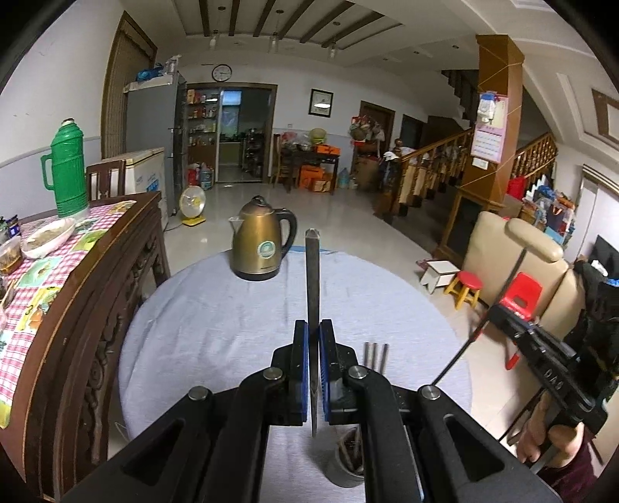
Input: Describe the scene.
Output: A black gripper holds an upright thin stick over a round table with a grey cloth, where a gold-colored kettle and a cup of sticks stand. A wooden table with a checked cloth and a green jug is on the left, and a hand holds a black device on the right. Behind them is a large room with a fridge, a doorway, a wall clock and a wooden staircase.
Input: How far is the grey-clothed table @ (217, 310) located from the surface at (173, 176)? Use metres. Return JSON.
Output: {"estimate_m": 2.54}
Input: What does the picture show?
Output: A black gripper holds a thin stick above a grey-clothed round table with a kettle in a large home interior.
Input: Which is farther away in this picture, the surface at (425, 257) or the grey-clothed table @ (217, 310)? Return JSON.
Output: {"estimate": "surface at (425, 257)"}
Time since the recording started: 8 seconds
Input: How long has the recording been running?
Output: 8 seconds
Input: How much farther off is the surface at (351, 149) than the surface at (203, 356)? Use metres. Return JSON.
Output: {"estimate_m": 4.24}
Input: please estimate depth for the surface at (173, 176)
Use metres. Return JSON.
Output: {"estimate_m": 2.35}
